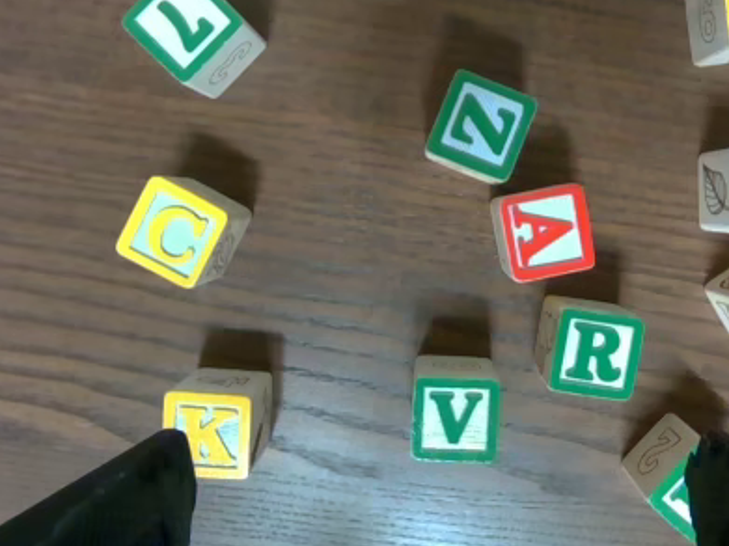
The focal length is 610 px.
- How far does the hand have to reach forward to get level with the light-wood cube seen at (219, 403)? Give it in inches.
- 3.7 in
- For the light-wood cube seen at (219, 403), what's the left/right correction for the gripper? Give it in inches.
- left by 2.9 in
